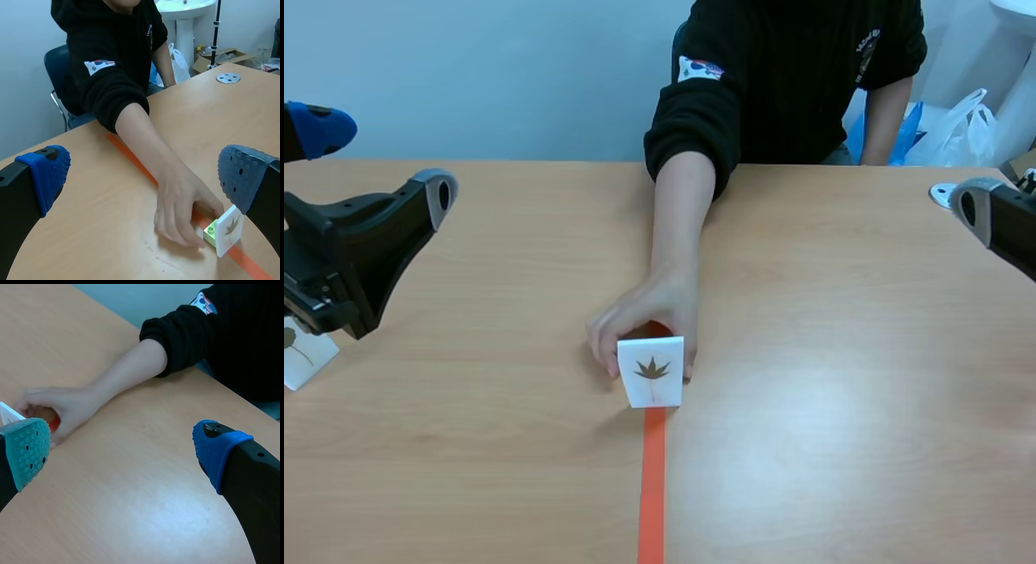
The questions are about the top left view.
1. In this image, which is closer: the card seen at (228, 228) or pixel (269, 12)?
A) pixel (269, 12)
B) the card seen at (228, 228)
B
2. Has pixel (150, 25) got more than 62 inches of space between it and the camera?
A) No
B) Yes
A
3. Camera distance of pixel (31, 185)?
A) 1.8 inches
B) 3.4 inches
B
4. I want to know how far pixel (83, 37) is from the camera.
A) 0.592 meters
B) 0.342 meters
A
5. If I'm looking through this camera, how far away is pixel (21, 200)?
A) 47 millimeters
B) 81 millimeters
B
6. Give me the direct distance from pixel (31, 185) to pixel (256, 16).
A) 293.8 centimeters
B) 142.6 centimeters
A
